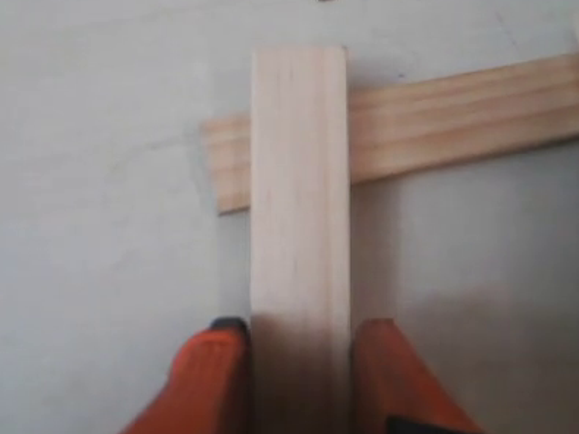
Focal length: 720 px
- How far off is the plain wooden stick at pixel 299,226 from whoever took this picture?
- Approximately 4.8 inches.
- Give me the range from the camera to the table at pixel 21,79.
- Roughly 5.5 inches from the viewpoint.
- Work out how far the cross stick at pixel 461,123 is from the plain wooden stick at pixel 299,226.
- approx 1.9 inches
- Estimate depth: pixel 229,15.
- Roughly 5.9 inches.
